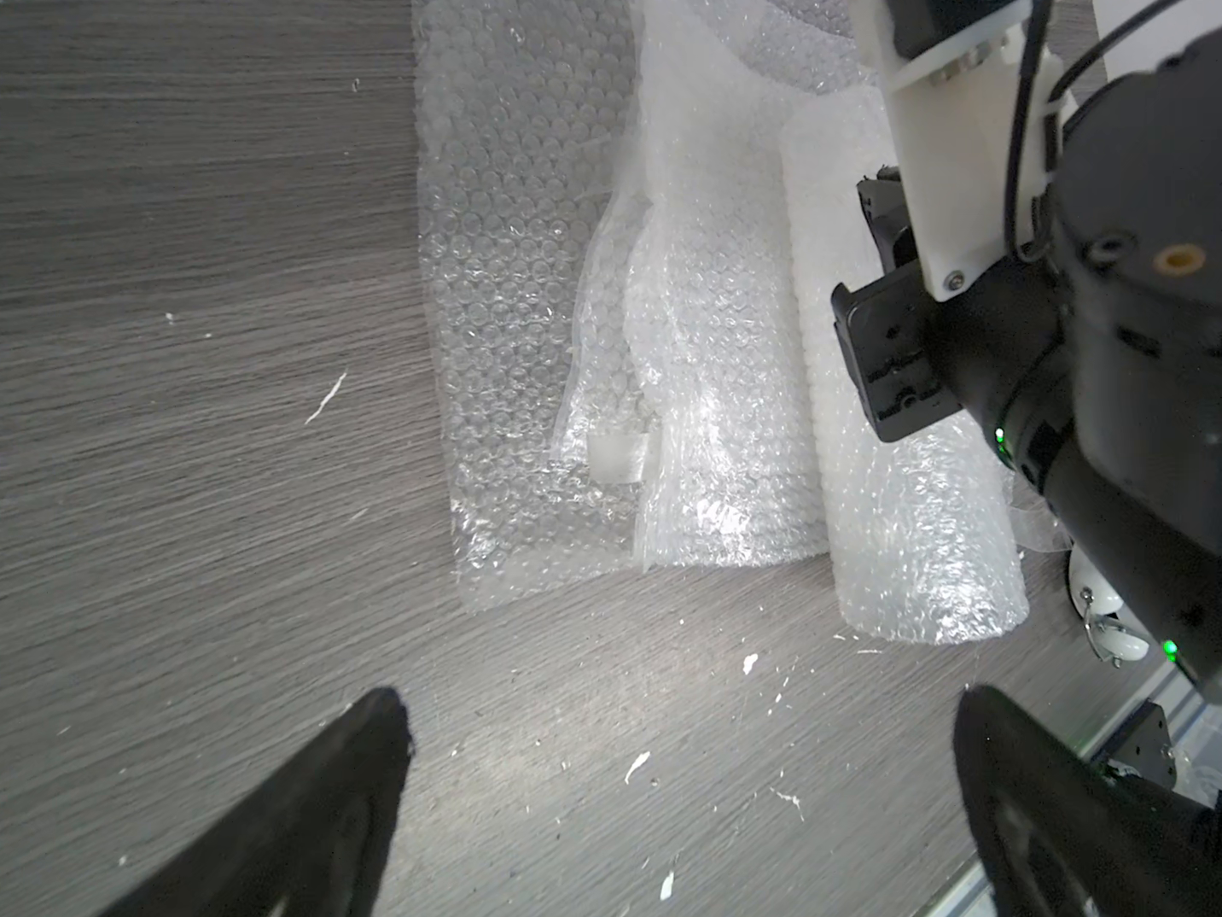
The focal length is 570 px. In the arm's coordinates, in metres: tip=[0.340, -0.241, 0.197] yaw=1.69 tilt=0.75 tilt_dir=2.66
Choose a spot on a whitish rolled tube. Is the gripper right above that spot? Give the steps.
Whitish rolled tube: pixel (909, 510)
Spot straight below the gripper: (487, 575)
Gap right in the picture ≈ 0.182 m
Gap up in the picture ≈ 0.024 m
Picture right, in the arm's axes = (cos(yaw), sin(yaw)) = (cos(1.69), sin(1.69)) = (-0.119, 0.993)
Picture up, in the arm's axes = (-sin(yaw), cos(yaw)) = (-0.993, -0.119)
Move = gap right * picture right + gap up * picture up = 0.182 * (-0.119, 0.993) + 0.024 * (-0.993, -0.119) = (-0.045, 0.178) m
Target = tip + move = (0.340, -0.241) + (-0.045, 0.178) = (0.295, -0.063) m
Length of the move = sqrt((-0.045)^2 + 0.178^2) = 0.184 m
Lined up (within 0.02 m)? 0.184 >= 0.02, so no
